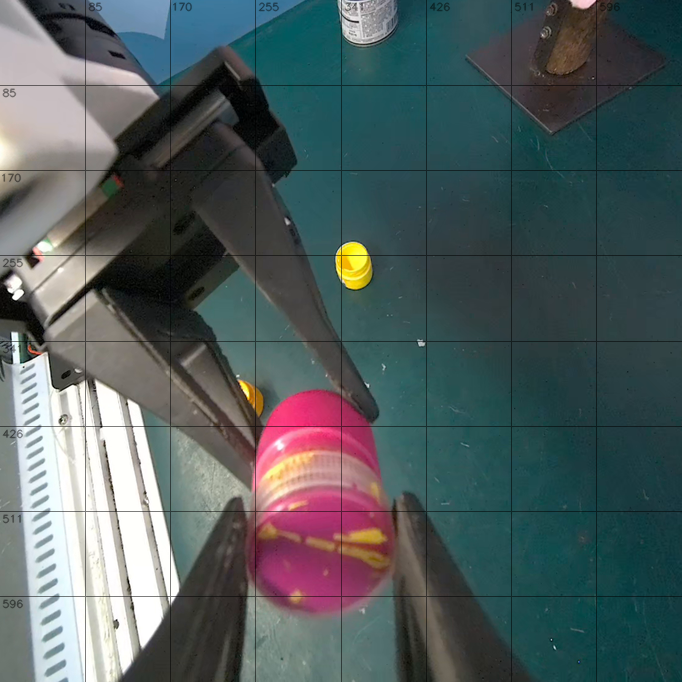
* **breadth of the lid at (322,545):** 29 millimetres
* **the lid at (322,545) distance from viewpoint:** 83 millimetres
